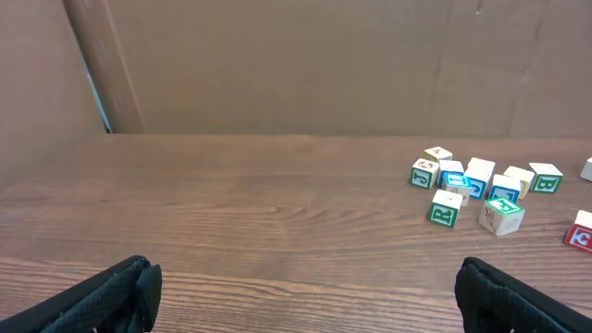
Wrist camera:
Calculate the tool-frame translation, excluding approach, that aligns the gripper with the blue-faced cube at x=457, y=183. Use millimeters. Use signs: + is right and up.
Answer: (206, -115)
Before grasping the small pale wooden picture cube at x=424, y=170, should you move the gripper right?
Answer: yep
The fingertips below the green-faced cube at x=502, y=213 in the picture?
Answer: yep
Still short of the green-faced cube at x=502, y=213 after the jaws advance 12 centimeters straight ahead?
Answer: yep
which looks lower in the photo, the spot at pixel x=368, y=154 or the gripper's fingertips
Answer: the gripper's fingertips
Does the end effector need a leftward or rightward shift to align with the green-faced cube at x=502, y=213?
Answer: right
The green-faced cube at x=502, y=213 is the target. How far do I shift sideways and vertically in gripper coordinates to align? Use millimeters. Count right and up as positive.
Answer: (228, -119)
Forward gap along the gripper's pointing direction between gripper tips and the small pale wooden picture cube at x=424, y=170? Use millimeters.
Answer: 308
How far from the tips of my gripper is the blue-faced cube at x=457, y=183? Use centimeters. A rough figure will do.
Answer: 35
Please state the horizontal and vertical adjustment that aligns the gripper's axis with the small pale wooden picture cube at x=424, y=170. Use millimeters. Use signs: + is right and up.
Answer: (180, -119)
